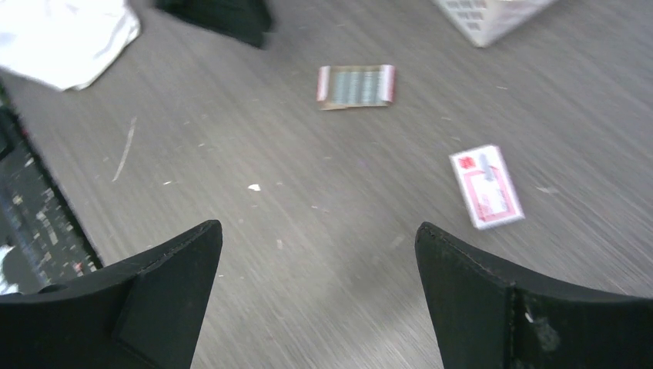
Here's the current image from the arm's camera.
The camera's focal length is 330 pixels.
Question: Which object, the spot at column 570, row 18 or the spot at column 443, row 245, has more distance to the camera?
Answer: The spot at column 570, row 18, by depth.

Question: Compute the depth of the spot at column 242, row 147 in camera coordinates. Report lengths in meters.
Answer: Depth: 0.358 m.

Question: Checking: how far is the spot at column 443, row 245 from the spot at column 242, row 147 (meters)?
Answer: They're about 0.281 m apart.

